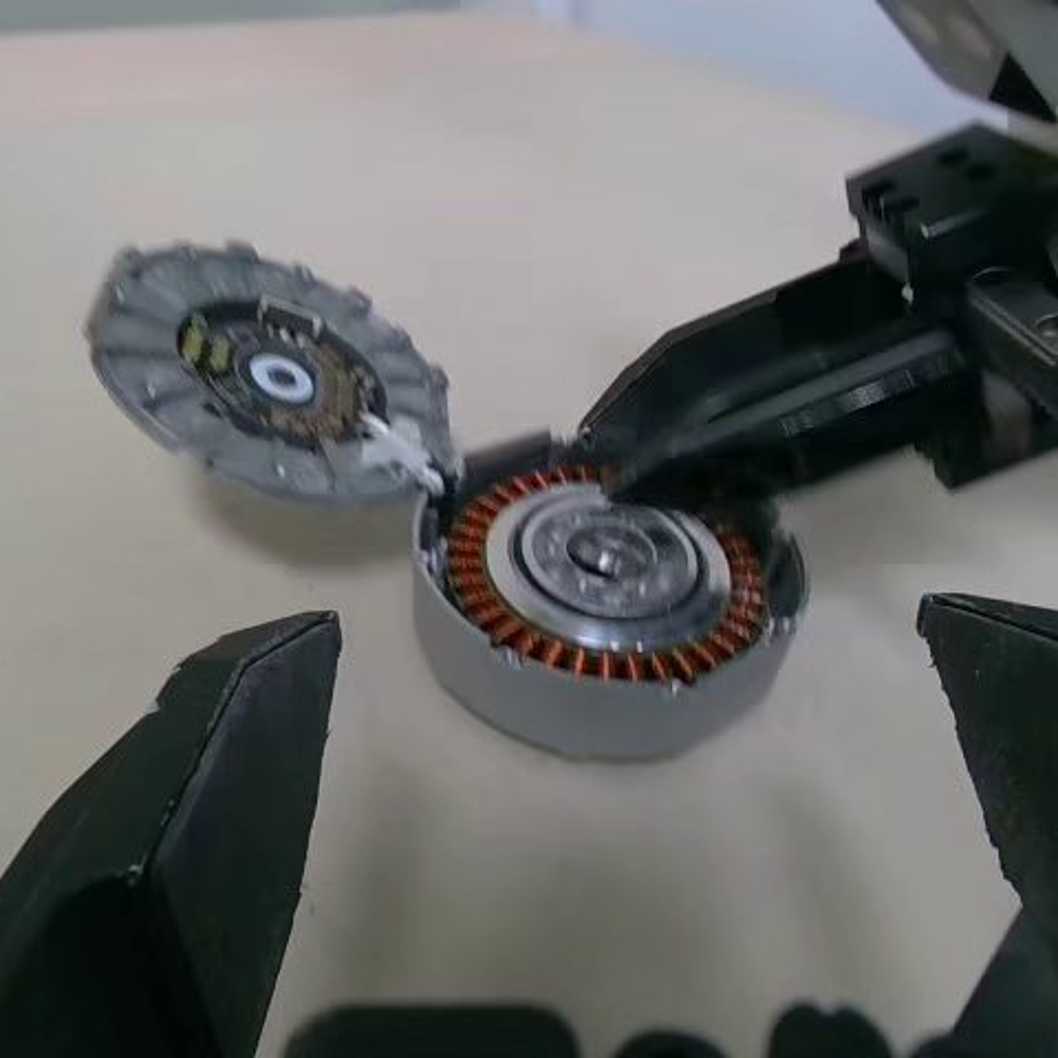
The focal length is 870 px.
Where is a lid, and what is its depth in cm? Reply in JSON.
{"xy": [258, 369], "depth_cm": 20.5}
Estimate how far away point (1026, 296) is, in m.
0.144
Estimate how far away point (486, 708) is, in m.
0.180
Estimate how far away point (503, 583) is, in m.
0.188
